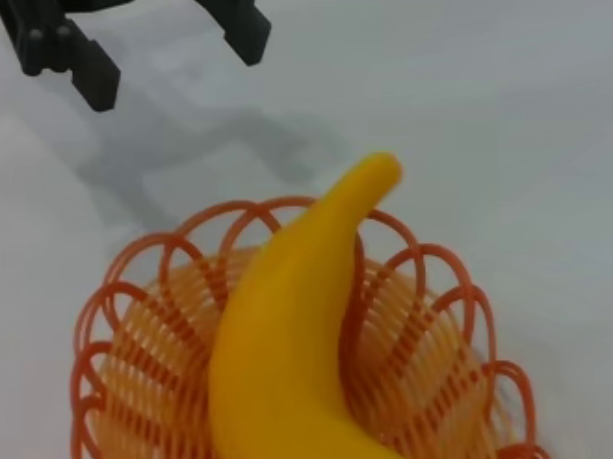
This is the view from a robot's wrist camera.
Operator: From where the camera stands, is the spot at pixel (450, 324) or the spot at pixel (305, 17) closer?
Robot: spot at pixel (450, 324)
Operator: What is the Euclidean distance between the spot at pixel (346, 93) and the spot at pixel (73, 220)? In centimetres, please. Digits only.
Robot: 16.0
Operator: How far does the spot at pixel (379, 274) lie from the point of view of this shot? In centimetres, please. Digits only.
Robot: 37.4
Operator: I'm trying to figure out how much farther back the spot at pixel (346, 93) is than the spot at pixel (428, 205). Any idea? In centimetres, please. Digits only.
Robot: 9.1
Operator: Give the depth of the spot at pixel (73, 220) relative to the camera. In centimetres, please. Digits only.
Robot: 47.2
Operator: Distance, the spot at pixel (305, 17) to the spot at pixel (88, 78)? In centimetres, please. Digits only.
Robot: 24.9
